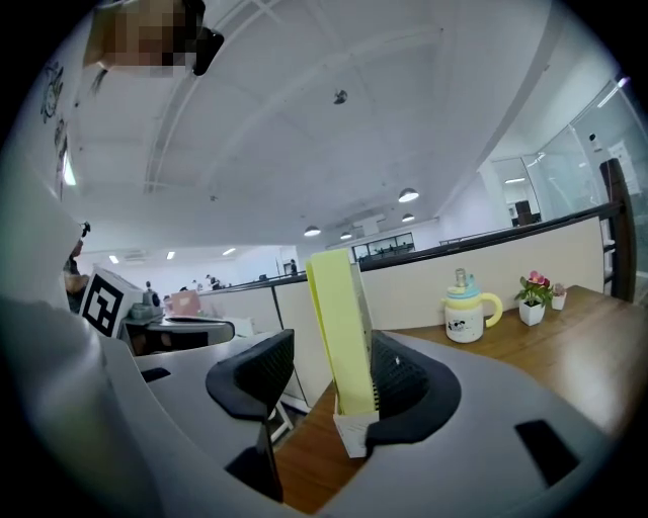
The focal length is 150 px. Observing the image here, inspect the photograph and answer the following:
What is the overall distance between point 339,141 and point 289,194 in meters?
2.036

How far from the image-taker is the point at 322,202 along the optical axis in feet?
15.983

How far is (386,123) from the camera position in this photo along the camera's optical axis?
2.328 m

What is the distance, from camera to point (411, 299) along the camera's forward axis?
21.06 inches

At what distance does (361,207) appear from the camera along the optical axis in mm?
5596

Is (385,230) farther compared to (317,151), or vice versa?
(385,230)

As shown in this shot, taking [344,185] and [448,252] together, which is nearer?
[448,252]

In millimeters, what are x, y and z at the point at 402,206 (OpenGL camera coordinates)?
(2757, 1968, -5473)

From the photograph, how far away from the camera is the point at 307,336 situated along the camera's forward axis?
759mm

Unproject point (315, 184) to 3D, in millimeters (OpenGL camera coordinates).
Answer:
(-445, 2002, -3942)

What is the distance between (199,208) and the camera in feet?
9.568

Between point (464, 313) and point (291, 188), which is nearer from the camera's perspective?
point (464, 313)

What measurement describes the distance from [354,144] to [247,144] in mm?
2157

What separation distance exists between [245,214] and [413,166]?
488.9 cm

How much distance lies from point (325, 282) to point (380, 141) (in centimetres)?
379.8

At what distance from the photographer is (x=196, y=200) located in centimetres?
272.7

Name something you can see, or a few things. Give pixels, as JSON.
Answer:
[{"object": "holder", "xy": [354, 431]}, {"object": "folder", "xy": [341, 334]}]

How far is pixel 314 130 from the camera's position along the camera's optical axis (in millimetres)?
2340
